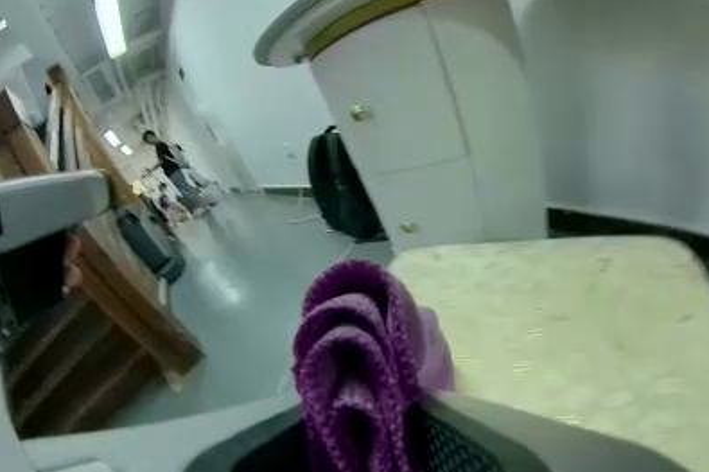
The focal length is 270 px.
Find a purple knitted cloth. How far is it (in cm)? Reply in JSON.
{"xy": [372, 352], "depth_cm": 7.1}
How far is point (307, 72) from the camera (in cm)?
123.3
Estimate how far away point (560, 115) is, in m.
0.60
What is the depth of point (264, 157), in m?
2.31
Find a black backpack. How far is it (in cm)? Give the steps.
Position in the image: (343, 201)
Endpoints: (313, 139), (361, 240)
Span in pixels = √((361 - 313)² + (240 - 139)²) = 112 px
Actual span ≈ 51.9 cm
Distance = focal length · actual span / span in pixels = 270 · 51.9 / 112 = 125.1 cm
